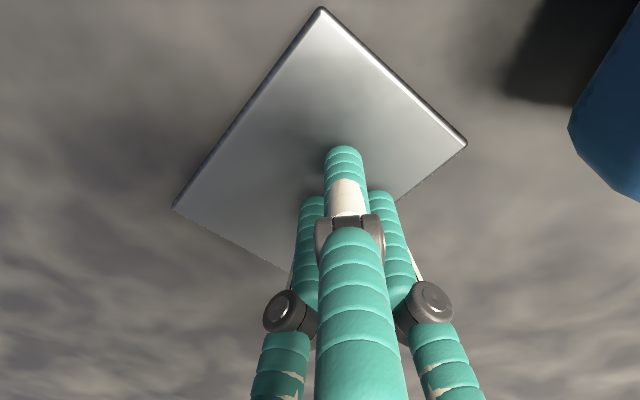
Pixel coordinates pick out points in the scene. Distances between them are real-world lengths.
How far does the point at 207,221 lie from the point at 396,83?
95 millimetres

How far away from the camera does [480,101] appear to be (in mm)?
123

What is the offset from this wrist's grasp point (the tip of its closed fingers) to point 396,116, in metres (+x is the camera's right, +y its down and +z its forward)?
(0.016, -0.032, -0.010)

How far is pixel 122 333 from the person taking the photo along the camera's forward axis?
22.2 cm

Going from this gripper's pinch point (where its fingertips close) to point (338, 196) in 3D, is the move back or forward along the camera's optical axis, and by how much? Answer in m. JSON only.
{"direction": "back", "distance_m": 0.031}

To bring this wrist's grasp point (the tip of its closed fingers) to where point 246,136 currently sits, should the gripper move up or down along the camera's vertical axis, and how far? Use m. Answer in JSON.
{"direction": "up", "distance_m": 0.026}

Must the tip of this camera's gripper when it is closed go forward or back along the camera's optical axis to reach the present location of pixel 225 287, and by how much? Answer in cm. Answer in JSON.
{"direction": "forward", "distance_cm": 5.8}

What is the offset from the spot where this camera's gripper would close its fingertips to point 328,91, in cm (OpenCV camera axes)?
(-0.7, -3.9, -1.5)

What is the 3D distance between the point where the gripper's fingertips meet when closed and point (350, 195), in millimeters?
32

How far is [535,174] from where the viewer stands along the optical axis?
5.55 inches

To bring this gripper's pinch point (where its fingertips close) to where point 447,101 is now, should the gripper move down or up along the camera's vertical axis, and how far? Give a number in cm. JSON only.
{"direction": "up", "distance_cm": 3.7}

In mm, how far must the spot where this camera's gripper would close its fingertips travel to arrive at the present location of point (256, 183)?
37

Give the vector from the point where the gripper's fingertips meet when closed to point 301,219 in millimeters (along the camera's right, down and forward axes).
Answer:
(-17, 4, 3)

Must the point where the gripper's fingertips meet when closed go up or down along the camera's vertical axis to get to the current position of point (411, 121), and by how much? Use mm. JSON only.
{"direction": "up", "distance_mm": 30}

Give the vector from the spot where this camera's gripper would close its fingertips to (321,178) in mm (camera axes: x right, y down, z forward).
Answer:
(-9, -12, 6)

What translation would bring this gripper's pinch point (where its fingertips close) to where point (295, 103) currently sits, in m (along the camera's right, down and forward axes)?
(-0.018, -0.036, -0.012)

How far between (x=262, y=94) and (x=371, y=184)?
5.3 centimetres

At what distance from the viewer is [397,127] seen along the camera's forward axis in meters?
0.12

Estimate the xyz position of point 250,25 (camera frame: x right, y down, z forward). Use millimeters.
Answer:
(-21, -53, 110)

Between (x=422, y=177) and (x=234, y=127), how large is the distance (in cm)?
7.2
